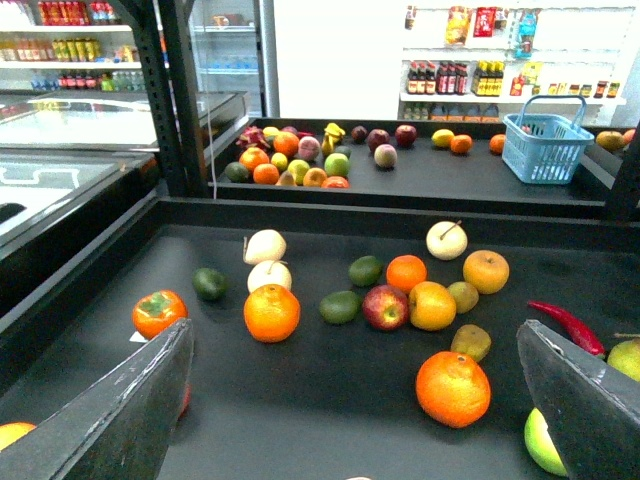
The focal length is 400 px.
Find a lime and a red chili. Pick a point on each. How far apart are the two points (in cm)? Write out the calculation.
Lime: pixel (365, 270), depth ≈ 81.6 cm
Red chili: pixel (581, 334), depth ≈ 65.5 cm
Offset across the image ≈ 35.4 cm
Depth offset = 81.6 − 65.5 = 16.1 cm
Distance = √(offset across the image² + depth offset²) = √(35.4² + 16.1²) = 38.9 cm
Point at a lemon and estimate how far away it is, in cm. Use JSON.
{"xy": [443, 137], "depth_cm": 159.2}
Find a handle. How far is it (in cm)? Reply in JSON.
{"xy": [518, 120], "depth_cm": 142.8}
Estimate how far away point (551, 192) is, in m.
1.22
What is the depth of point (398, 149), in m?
1.60
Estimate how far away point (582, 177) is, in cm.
124.0
